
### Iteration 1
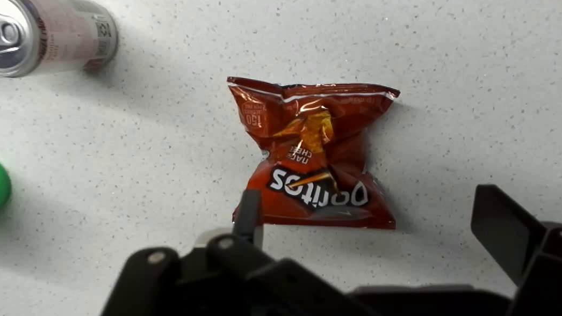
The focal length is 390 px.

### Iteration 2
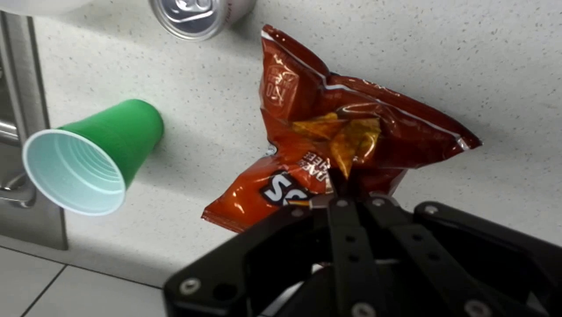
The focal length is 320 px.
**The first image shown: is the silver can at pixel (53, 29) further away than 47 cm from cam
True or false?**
False

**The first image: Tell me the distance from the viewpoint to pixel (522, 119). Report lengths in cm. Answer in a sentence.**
Pixel (522, 119) lies at roughly 32.7 cm from the camera.

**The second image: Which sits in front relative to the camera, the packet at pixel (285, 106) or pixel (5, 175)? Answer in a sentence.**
Depth-wise, of the packet at pixel (285, 106) and pixel (5, 175), the nearer is the packet at pixel (285, 106).

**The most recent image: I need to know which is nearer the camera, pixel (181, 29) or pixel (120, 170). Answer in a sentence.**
Depth-wise, of pixel (181, 29) and pixel (120, 170), the nearer is pixel (181, 29).

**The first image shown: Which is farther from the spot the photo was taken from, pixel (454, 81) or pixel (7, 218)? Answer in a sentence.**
Comparing pixel (454, 81) with pixel (7, 218), the object at greater depth is pixel (7, 218).

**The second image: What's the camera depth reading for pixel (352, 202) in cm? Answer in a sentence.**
The z-distance from the camera to pixel (352, 202) is 12.3 cm.

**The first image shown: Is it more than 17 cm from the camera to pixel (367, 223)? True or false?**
True

